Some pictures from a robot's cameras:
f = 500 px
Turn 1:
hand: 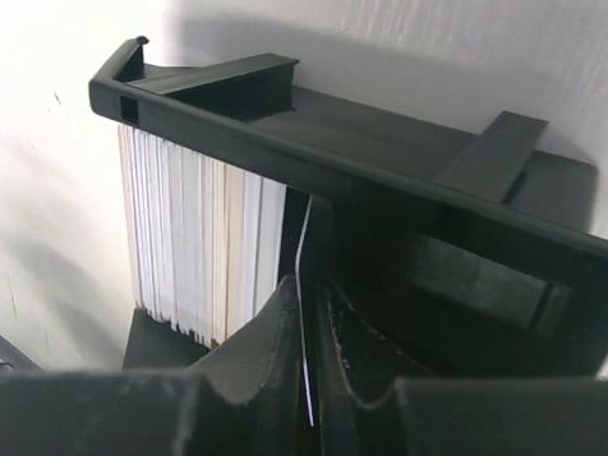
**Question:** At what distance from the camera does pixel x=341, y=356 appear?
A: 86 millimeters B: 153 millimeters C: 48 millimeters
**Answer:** A

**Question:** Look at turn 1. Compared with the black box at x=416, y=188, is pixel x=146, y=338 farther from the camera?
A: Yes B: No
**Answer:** A

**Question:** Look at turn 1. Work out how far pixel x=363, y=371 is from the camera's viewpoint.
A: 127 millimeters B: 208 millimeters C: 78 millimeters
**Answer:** C

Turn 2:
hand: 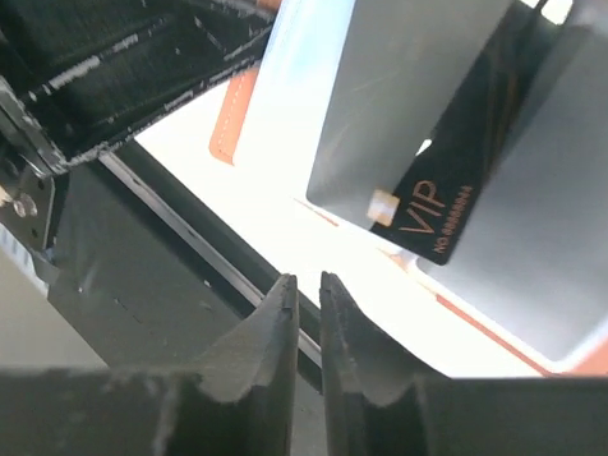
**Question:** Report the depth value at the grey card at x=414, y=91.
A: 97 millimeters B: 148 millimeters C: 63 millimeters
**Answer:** B

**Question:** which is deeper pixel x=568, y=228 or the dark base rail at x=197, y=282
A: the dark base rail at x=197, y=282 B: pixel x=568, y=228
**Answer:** A

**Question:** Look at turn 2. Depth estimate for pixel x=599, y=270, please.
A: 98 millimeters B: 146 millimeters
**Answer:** B

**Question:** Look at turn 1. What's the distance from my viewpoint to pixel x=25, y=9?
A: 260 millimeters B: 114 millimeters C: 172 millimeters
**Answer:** A

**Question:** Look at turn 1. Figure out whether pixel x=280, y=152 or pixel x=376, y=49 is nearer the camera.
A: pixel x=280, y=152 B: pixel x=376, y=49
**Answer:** A

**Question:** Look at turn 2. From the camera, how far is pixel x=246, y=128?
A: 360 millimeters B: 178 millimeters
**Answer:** B

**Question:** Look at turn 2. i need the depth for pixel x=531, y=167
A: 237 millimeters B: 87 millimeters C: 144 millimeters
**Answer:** C

